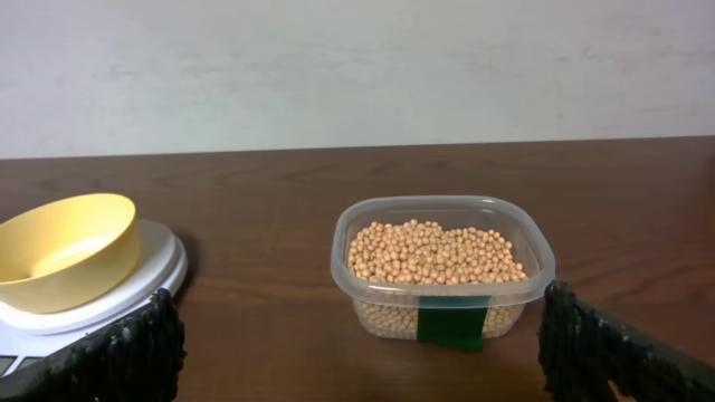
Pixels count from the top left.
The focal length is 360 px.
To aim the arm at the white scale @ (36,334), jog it 24.2 cm left and 13.5 cm down.
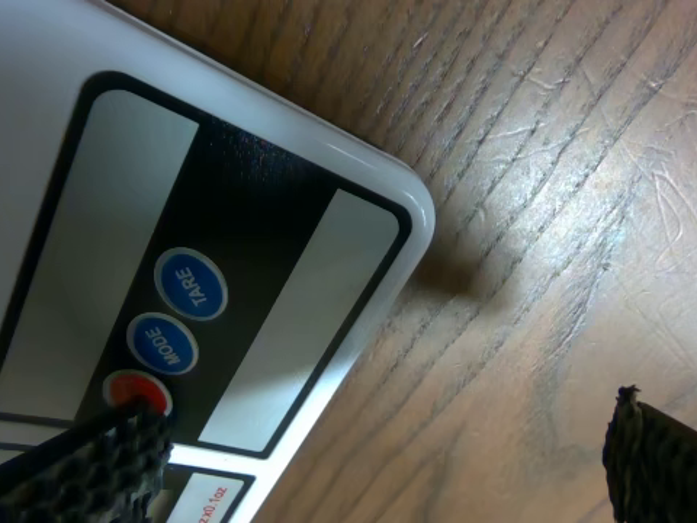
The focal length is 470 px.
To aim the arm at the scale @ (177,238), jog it 3.4 cm left and 4.2 cm up.
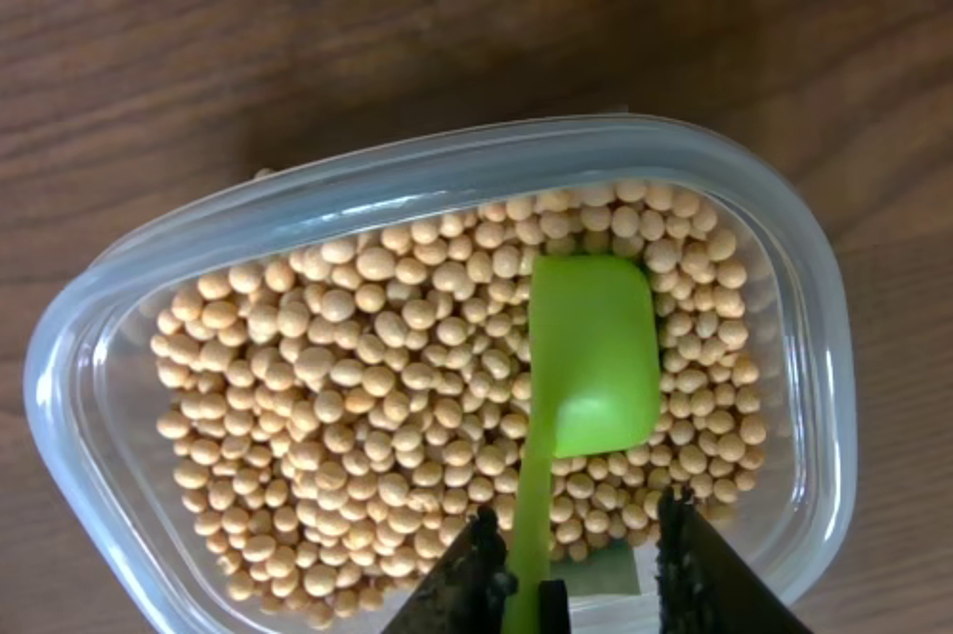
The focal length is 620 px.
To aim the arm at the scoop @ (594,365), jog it 0.7 cm right and 1.4 cm up.
